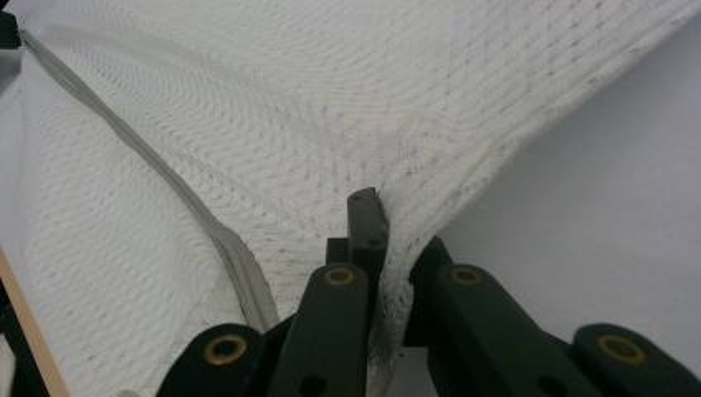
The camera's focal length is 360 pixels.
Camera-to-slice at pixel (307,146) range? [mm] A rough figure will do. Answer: Not in frame
quick check: the point at (632,303) or the zipper at pixel (166,177) closer to cam? Answer: point at (632,303)
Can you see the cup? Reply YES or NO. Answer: NO
